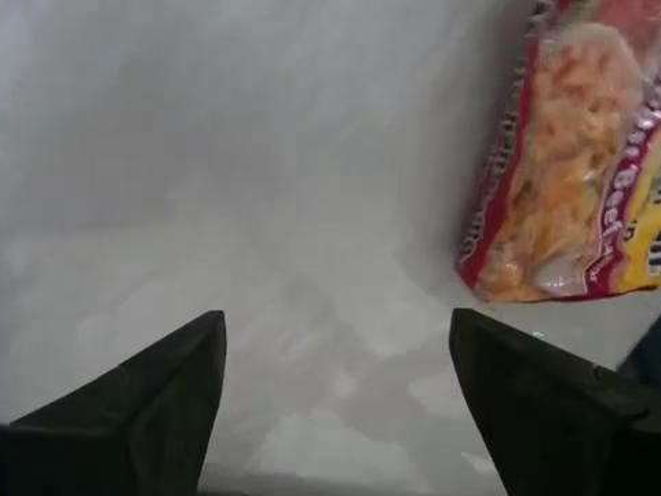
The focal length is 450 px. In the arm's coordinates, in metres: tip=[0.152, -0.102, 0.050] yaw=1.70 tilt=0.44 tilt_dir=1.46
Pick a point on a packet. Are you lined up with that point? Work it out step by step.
Packet: at (616, 126)
Spot straight below the gripper: (287, 272)
Offset right in the picture: about 0.110 m
Offset up in the picture: about 0.038 m
Picture right, in the arm's axes = (cos(yaw), sin(yaw)) = (cos(1.70), sin(1.70)) = (-0.129, 0.992)
Picture up, in the arm's axes = (-sin(yaw), cos(yaw)) = (-0.992, -0.129)
Move = offset right * picture right + offset up * picture up = 0.110 * (-0.129, 0.992) + 0.038 * (-0.992, -0.129) = (-0.052, 0.104) m
Goal = tip + move = (0.152, -0.102) + (-0.052, 0.104) = (0.100, 0.002) m
Length of the move = sqrt((-0.052)^2 + 0.104^2) = 0.116 m
Lined up (within 0.02 m)? 0.116 >= 0.02, so no
